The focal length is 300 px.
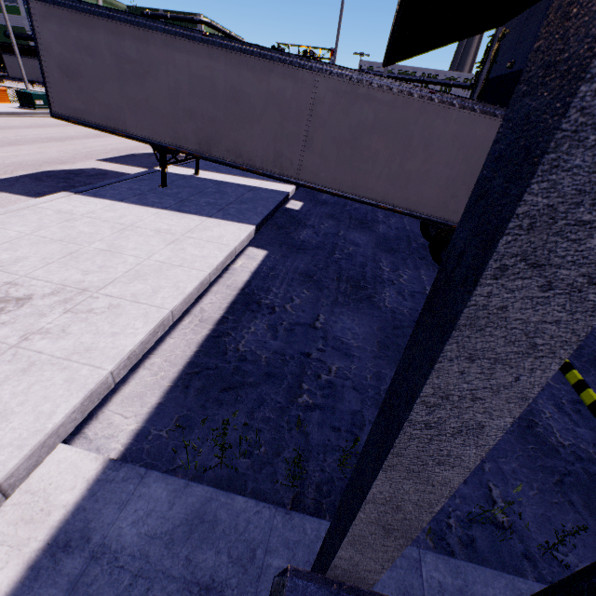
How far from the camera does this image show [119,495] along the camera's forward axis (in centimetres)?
258

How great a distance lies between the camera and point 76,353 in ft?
11.6

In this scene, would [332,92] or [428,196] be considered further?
[428,196]

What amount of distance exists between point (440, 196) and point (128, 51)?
891 cm

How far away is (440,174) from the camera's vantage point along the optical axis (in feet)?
25.2

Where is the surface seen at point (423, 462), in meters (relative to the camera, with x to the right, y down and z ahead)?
(0.41, 0.53, 0.96)

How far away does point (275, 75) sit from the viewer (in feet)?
23.9

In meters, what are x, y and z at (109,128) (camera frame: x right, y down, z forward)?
(-5.54, -4.99, 8.75)

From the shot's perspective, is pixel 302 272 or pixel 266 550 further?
pixel 302 272

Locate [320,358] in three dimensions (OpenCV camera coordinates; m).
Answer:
(0.37, 0.99, 4.89)

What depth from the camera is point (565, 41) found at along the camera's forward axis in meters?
0.50

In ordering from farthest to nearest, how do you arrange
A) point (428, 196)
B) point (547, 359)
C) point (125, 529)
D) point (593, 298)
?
point (428, 196) → point (125, 529) → point (547, 359) → point (593, 298)

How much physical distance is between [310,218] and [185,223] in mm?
4672

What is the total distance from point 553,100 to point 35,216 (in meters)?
8.80

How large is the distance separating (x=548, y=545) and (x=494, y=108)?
26.4 feet

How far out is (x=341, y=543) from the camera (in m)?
1.41

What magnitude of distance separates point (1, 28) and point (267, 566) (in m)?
88.3

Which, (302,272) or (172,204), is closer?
(302,272)

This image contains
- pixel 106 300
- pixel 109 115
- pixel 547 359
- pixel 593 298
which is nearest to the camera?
pixel 593 298

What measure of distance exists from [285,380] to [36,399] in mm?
2806

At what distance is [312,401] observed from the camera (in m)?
4.15

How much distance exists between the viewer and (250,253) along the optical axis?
746 centimetres

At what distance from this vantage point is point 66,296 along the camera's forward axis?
14.4 feet
